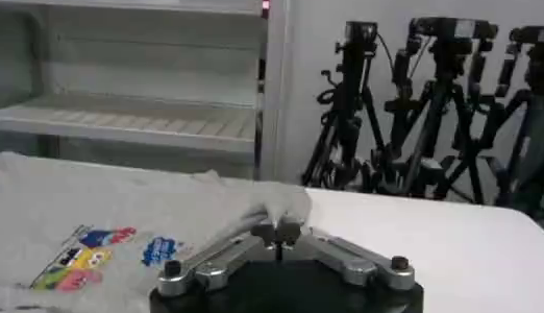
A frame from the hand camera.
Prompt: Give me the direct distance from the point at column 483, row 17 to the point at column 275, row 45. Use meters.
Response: about 0.804 m

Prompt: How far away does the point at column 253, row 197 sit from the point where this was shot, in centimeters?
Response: about 52.6 cm

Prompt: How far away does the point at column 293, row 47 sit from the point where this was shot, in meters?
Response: about 1.334 m

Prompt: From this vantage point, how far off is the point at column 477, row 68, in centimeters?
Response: about 107.5 cm

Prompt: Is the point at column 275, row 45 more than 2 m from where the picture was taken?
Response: nope

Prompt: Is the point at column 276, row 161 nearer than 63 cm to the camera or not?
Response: nope

